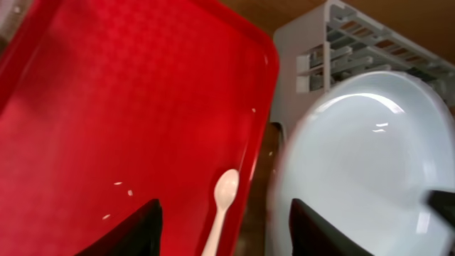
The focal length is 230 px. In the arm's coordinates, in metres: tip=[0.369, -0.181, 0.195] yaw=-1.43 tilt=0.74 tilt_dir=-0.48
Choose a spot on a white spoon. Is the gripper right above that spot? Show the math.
White spoon: pixel (226, 185)
Where the gripper would land: (145, 174)
Gap right in the picture ≈ 0.105 m
Gap up in the picture ≈ -0.017 m
Picture right, in the arm's axes = (cos(yaw), sin(yaw)) = (cos(-1.43), sin(-1.43)) = (0.140, -0.990)
Picture up, in the arm's axes = (-sin(yaw), cos(yaw)) = (0.990, 0.140)
Move = gap right · picture right + gap up · picture up = 0.105 · (0.140, -0.990) + (-0.017) · (0.990, 0.140) = (-0.002, -0.106) m
New position = tip + move = (0.369, -0.181) + (-0.002, -0.106) = (0.367, -0.287) m
Length of the move = √((-0.002)² + (-0.106)²) = 0.106 m
Lined up (within 0.02 m)? 0.106 ≥ 0.02, so no
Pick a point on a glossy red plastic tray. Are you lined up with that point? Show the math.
Glossy red plastic tray: pixel (138, 78)
Where the gripper would land: (145, 174)
Gap right in the picture ≈ -0.016 m
Gap up in the picture ≈ 0.115 m
Picture right, in the arm's axes = (cos(yaw), sin(yaw)) = (cos(-1.43), sin(-1.43)) = (0.140, -0.990)
Picture up, in the arm's axes = (-sin(yaw), cos(yaw)) = (0.990, 0.140)
Move = gap right · picture right + gap up · picture up = -0.016 · (0.140, -0.990) + 0.115 · (0.990, 0.140) = (0.112, 0.032) m
New position = tip + move = (0.369, -0.181) + (0.112, 0.032) = (0.481, -0.149) m
Length of the move = √(0.112² + 0.032²) = 0.116 m
Lined up (within 0.02 m)? 0.116 ≥ 0.02, so no
